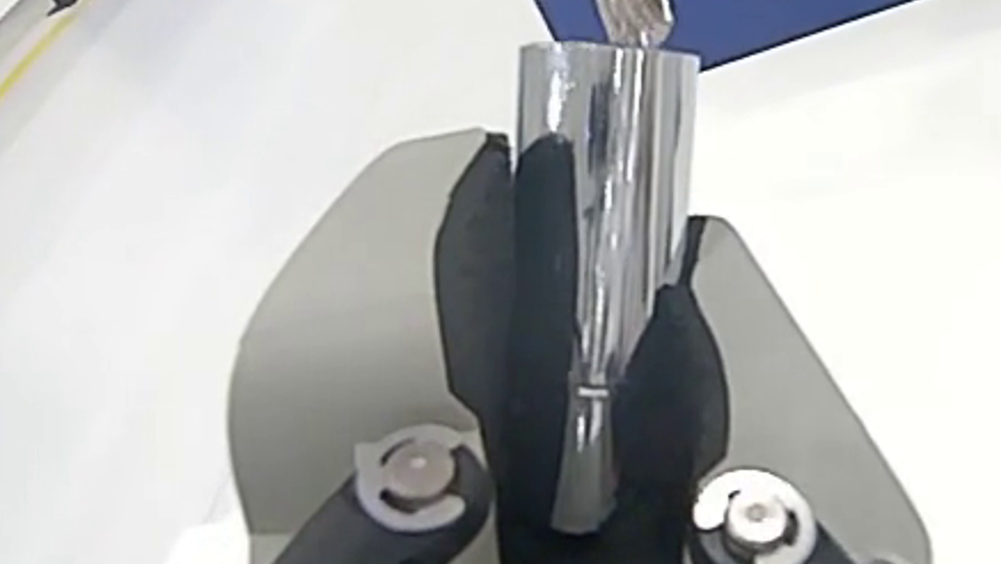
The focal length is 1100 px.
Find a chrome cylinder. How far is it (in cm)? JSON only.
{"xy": [624, 111], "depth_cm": 11.8}
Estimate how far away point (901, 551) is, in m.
0.093
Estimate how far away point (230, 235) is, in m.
2.185
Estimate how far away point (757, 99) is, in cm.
65.4
